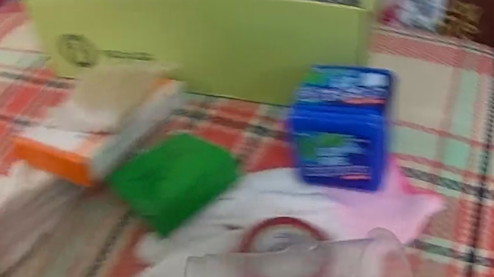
Q1. How much jaw opening does the blue mint box seen at <339, 121> require?
A1. 2.1 inches

Q2. What distance is the small green box seen at <227, 44> from the camera at?
A2. 11.1 inches

